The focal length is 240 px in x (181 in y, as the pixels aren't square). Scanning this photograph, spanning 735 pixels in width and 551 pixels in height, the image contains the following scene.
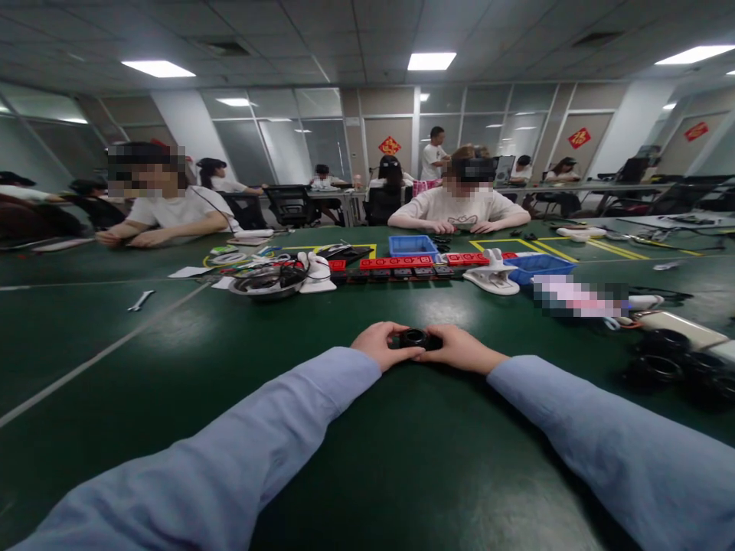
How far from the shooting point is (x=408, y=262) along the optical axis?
0.622m

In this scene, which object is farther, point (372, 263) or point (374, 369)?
point (372, 263)

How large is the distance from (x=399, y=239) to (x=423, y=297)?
1.200 ft

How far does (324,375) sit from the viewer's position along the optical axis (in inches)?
10.61

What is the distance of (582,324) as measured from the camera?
0.394 m

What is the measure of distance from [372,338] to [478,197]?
44.80 inches

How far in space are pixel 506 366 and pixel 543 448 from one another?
10.6cm

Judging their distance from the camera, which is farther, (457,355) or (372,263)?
(372,263)

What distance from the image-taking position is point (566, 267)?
52.6 centimetres

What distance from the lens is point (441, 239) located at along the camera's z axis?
87.4cm

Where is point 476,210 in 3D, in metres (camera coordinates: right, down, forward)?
(0.541, -0.429, 1.134)

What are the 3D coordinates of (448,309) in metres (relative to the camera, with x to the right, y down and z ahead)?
(0.171, 0.094, 0.485)

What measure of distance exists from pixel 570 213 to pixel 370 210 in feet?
10.477

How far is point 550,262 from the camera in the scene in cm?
59.2

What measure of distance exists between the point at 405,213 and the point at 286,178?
6.115m

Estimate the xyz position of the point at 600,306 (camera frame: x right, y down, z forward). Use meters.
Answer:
(0.409, 0.071, 0.377)

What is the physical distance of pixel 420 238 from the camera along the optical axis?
2.611 ft

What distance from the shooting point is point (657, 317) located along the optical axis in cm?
36.3

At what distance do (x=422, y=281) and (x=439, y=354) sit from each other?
0.300 meters

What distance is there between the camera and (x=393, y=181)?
2.142 m
